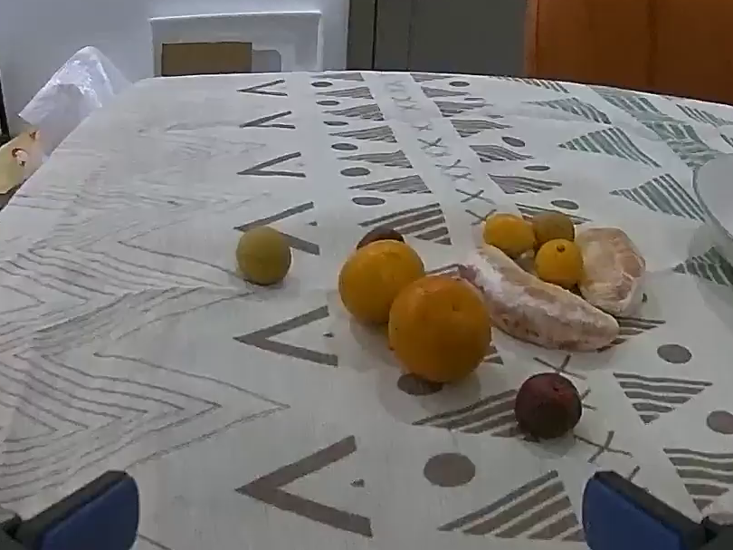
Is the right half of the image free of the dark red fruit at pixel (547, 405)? no
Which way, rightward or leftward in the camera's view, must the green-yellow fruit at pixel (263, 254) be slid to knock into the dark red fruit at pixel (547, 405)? rightward
